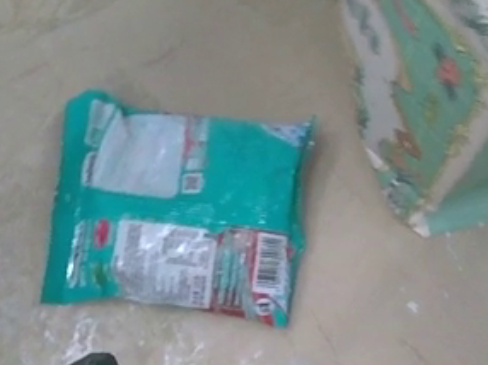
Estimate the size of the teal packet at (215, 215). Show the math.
Actual span ≈ 15.3 cm
Endpoints: (55, 195), (304, 227)
Span in pixels = √((304 - 55)² + (227 - 195)²) = 251 px
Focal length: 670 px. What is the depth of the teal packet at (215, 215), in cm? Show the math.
Depth = focal length × actual span / span in pixels = 670 × 15.3 / 251 = 40.8 cm
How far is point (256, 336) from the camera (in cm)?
41.7
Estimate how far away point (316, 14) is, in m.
0.464
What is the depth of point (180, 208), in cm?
39.5
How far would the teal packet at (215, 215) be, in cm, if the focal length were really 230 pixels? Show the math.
Depth = focal length × actual span / span in pixels = 230 × 15.3 / 251 = 14.0 cm
